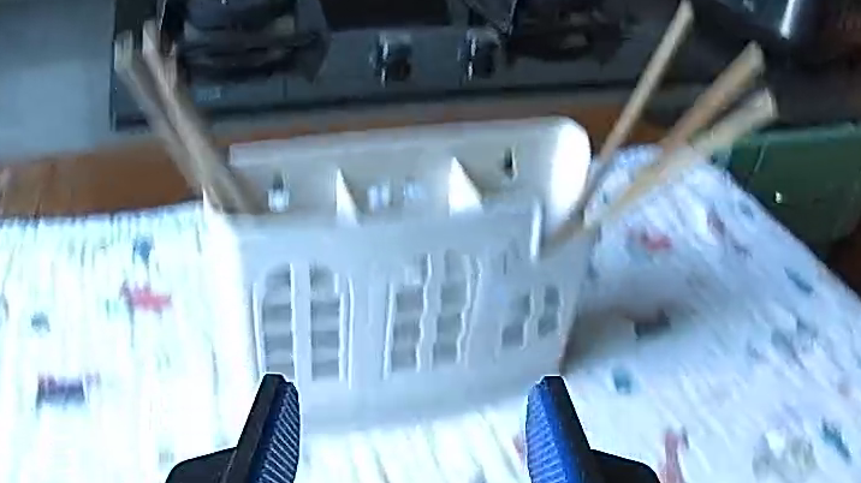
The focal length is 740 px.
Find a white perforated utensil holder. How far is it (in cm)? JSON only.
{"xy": [395, 276], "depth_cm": 33.2}
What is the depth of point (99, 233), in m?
0.510
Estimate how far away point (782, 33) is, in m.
0.980
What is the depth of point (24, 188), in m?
0.553
